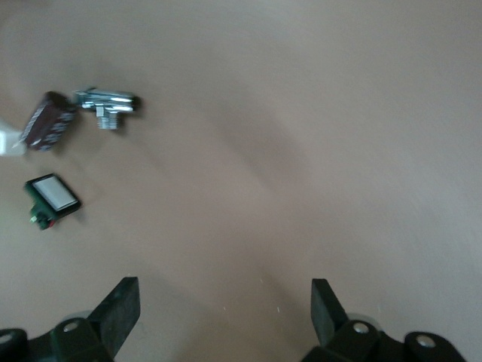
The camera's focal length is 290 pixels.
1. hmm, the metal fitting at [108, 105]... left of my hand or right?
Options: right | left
left
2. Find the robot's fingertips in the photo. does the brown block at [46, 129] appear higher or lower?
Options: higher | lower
higher
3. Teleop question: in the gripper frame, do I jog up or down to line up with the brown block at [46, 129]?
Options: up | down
up
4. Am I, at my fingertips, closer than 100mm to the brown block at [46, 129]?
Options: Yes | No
No
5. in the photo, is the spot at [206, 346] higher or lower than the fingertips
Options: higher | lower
lower
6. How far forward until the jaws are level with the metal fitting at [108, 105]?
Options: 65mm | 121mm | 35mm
121mm
